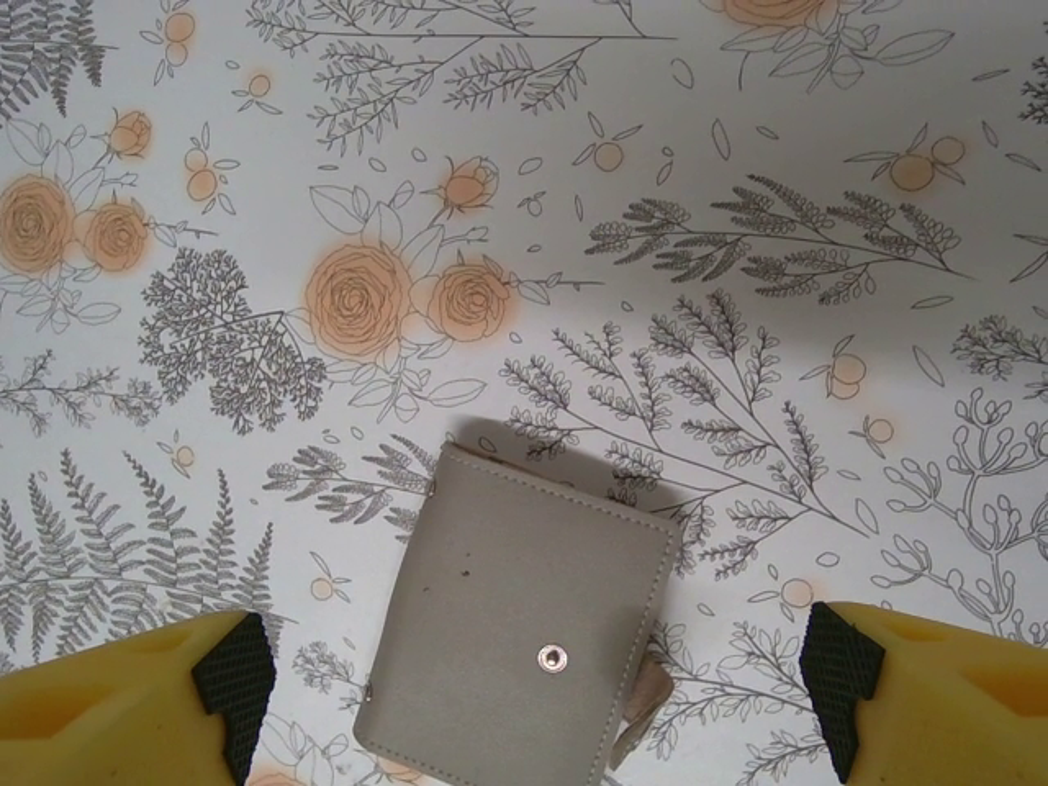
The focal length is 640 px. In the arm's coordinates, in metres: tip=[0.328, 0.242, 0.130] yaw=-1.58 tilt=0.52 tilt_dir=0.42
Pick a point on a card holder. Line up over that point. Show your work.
Card holder: pixel (516, 606)
Where the gripper would land: (611, 520)
Gap right in the picture ≈ -0.030 m
Gap up in the picture ≈ -0.027 m
Picture right, in the arm's axes = (cos(yaw), sin(yaw)) = (cos(-1.58), sin(-1.58)) = (-0.009, -1.000)
Picture up, in the arm's axes = (-sin(yaw), cos(yaw)) = (1.000, -0.009)
Move = gap right · picture right + gap up · picture up = -0.030 · (-0.009, -1.000) + (-0.027) · (1.000, -0.009) = (-0.027, 0.030) m
Goal = tip + move = (0.328, 0.242) + (-0.027, 0.030) = (0.301, 0.272) m
Distance to move = √((-0.027)² + 0.030²) = 0.040 m
Lined up already (within 0.02 m)? 0.040 ≥ 0.02, so no
